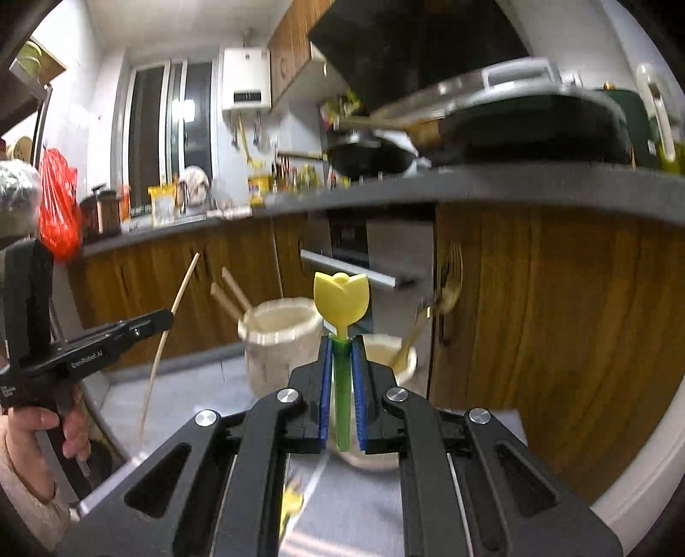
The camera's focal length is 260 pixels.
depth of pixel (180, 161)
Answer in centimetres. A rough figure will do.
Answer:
About 154 cm
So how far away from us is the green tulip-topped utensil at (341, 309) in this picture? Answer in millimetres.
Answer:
About 117 mm
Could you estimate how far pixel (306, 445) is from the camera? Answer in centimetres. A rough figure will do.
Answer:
About 7 cm
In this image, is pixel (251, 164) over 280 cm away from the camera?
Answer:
No
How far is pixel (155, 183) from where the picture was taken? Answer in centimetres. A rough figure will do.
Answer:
About 148 cm
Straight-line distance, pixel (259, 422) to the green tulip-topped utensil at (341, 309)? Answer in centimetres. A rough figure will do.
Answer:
About 6 cm
